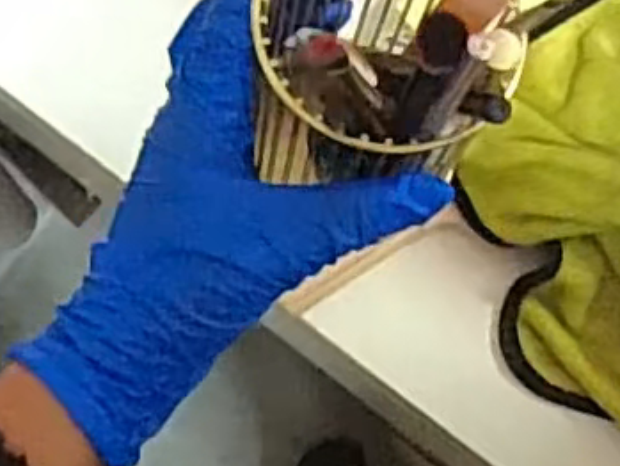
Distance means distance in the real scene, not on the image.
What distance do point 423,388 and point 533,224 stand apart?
0.09 metres

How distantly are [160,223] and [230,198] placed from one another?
2.3 centimetres

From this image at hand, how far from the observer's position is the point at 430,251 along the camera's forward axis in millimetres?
491

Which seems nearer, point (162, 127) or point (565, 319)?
point (162, 127)

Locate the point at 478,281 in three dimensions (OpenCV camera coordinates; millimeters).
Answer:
(77, 23, 485)

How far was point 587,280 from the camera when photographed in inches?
18.40

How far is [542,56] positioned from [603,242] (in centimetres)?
9.5

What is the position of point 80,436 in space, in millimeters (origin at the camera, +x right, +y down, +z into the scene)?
(-65, 58, 325)

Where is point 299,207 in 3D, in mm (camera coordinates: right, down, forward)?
(-3, -8, 324)

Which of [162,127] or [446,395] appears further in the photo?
[446,395]

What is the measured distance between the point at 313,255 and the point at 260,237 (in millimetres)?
17

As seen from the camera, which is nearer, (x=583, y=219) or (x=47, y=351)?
(x=47, y=351)

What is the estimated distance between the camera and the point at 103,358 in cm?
32.9

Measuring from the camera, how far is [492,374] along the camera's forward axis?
479 millimetres

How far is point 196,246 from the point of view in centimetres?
33.0

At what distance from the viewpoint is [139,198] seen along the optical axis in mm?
337

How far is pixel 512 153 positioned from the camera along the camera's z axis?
1.526 feet

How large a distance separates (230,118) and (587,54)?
0.722 feet

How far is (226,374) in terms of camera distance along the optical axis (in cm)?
112.0

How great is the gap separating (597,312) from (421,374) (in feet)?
0.28

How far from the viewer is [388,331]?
0.49m
